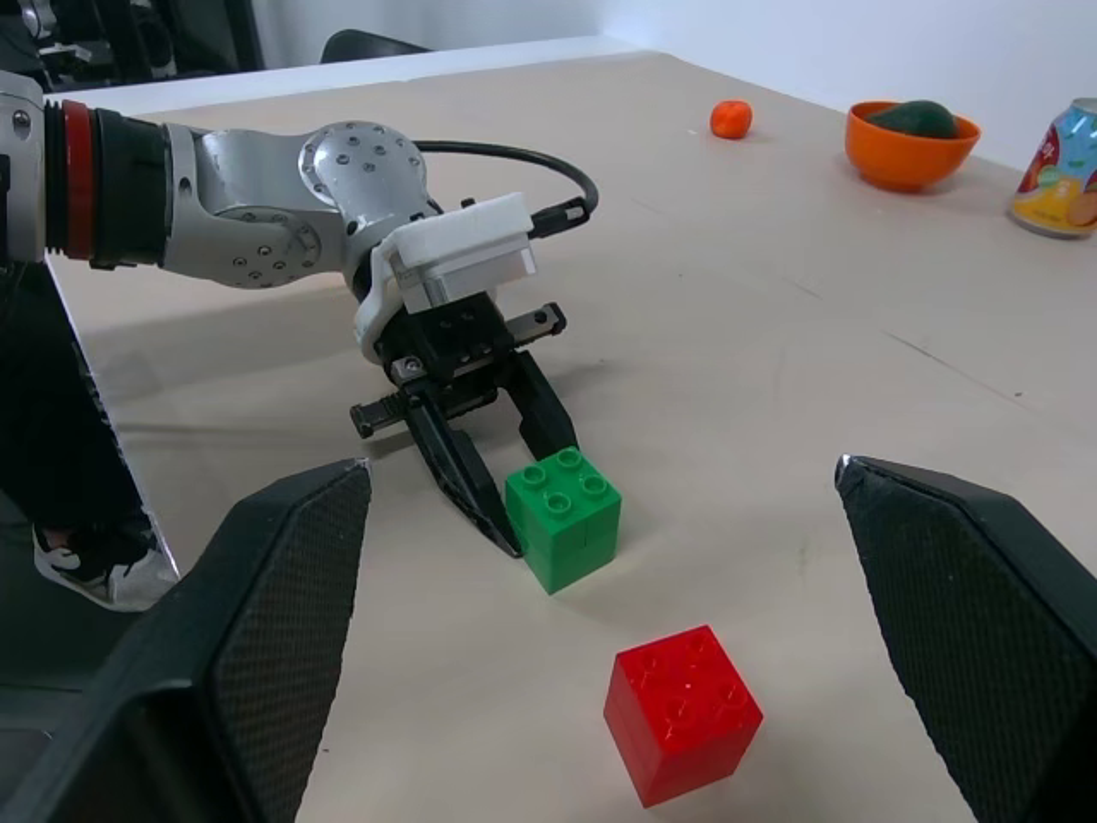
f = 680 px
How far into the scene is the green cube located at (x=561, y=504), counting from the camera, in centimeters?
23.4 centimeters
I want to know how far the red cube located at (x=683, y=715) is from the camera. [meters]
0.178 meters
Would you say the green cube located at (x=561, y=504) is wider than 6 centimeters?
Nope
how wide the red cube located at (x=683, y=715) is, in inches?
1.6 inches
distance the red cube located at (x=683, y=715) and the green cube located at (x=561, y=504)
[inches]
3.1 inches
